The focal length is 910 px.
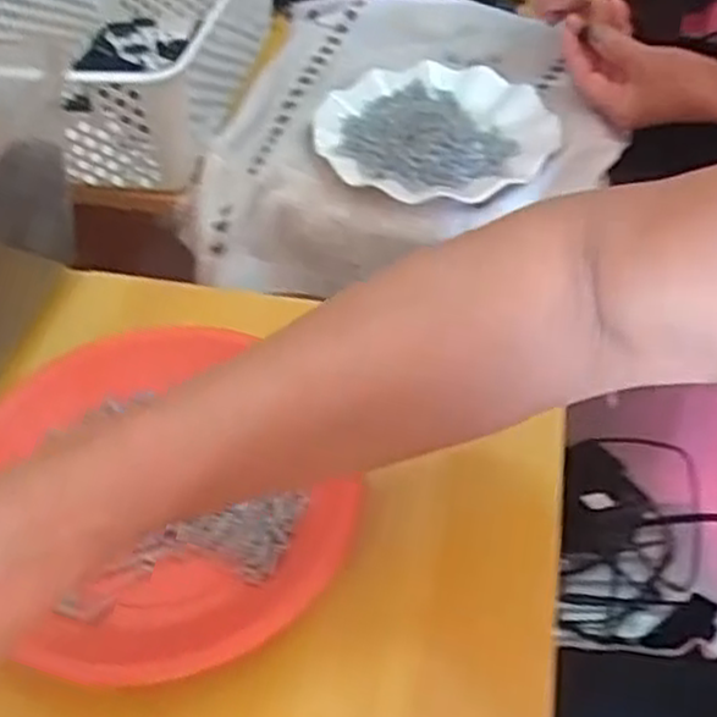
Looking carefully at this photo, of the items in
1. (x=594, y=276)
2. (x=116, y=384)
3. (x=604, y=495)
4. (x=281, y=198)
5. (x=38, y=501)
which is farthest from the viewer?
(x=604, y=495)

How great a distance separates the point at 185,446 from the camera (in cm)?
30.5

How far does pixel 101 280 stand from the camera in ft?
1.882

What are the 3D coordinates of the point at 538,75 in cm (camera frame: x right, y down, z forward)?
(15.7, -24.8, 78.4)

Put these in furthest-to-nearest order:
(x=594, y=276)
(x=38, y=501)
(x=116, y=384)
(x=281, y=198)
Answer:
(x=281, y=198)
(x=116, y=384)
(x=594, y=276)
(x=38, y=501)

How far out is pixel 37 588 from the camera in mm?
272

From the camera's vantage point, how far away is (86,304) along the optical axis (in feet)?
1.881

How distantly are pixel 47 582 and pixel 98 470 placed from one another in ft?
0.119

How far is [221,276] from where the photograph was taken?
670 millimetres

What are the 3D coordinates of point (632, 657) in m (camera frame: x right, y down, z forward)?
(0.156, 0.169, 0.543)

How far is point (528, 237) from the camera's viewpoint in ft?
1.168

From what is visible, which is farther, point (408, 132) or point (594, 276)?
point (408, 132)

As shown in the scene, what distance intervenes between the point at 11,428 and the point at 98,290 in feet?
0.399

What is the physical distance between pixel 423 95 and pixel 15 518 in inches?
21.68

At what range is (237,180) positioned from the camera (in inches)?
27.05

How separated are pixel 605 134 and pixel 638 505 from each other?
0.994ft

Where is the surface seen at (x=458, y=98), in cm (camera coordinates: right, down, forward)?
(8.6, -22.3, 76.9)

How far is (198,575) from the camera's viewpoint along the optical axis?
0.440 meters

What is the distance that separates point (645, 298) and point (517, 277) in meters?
0.046

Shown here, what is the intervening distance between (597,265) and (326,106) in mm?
429

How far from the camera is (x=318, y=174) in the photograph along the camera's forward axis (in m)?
0.675

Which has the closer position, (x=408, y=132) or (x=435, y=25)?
(x=408, y=132)

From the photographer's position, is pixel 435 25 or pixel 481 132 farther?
pixel 435 25
